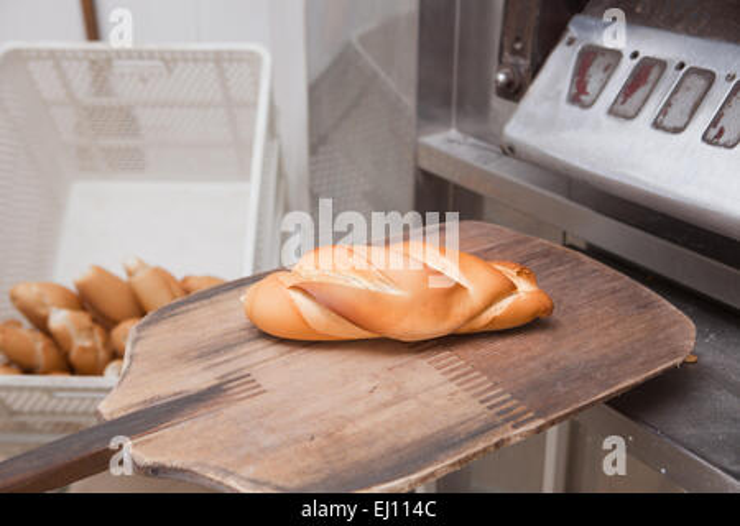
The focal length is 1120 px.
The depth of the braided bread loaf at 393,295 is 86.5 cm.
The estimate for the length of the braided bread loaf at 393,295 is 23.5 cm.
